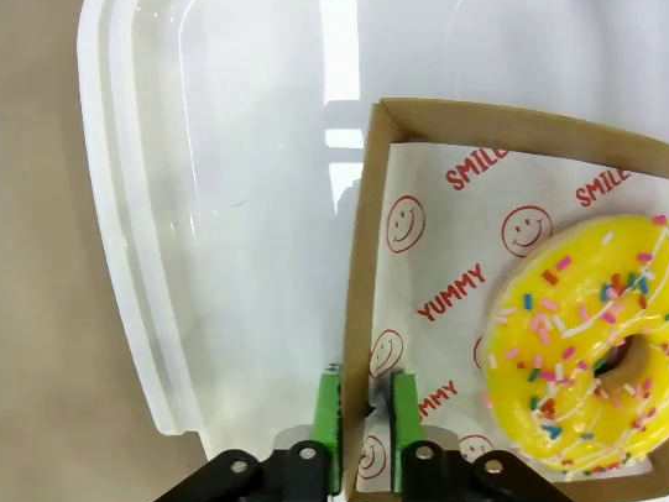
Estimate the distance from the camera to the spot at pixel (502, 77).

5.0in from the camera.

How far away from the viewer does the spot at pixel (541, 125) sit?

The spot at pixel (541, 125) sits about 4.4in away.

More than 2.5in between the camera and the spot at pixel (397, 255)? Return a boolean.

true

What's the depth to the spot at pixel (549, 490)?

Roughly 3.2in from the viewpoint.

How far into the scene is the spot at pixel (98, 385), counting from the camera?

About 7.4in from the camera.

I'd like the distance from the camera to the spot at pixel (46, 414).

The spot at pixel (46, 414) sits about 7.9in away.

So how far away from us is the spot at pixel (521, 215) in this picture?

5.1in, roughly.

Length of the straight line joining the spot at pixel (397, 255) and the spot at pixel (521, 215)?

They're about 1.6in apart.

